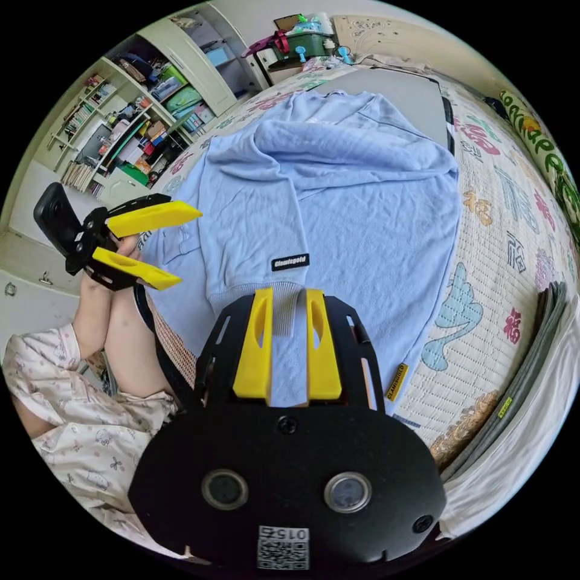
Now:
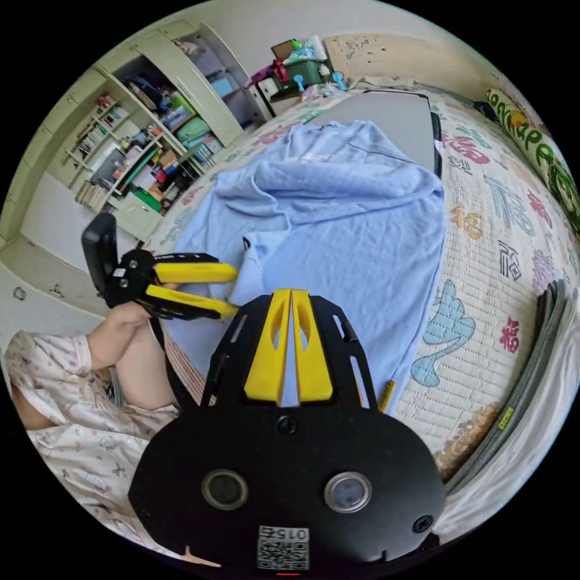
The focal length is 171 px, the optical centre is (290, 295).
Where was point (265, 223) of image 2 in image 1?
[265, 188]
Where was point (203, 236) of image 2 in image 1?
[193, 205]
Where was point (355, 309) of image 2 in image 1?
[368, 286]
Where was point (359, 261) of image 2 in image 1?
[373, 233]
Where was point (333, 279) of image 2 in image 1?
[344, 252]
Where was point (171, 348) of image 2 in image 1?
[162, 329]
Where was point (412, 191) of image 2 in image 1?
[429, 166]
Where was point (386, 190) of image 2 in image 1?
[402, 161]
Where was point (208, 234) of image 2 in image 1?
[199, 201]
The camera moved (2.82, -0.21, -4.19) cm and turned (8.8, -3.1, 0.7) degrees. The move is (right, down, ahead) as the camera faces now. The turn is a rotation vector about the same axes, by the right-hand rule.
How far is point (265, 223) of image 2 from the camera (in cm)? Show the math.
Same point in image 1: (265, 188)
Lens distortion: too large to triangulate
Depth ≈ 46.9 cm
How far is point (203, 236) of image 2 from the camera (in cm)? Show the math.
Same point in image 1: (193, 205)
Lens distortion: too large to triangulate
Depth ≈ 59.9 cm
